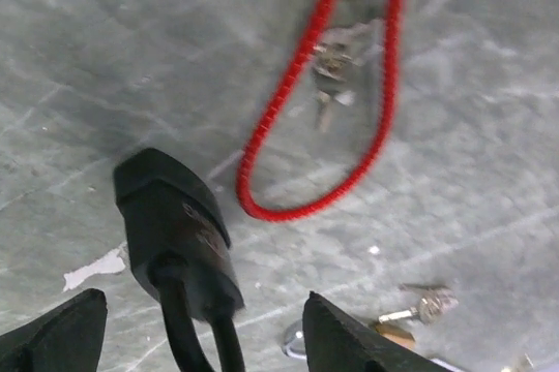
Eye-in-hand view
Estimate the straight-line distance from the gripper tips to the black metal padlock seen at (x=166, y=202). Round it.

3 centimeters

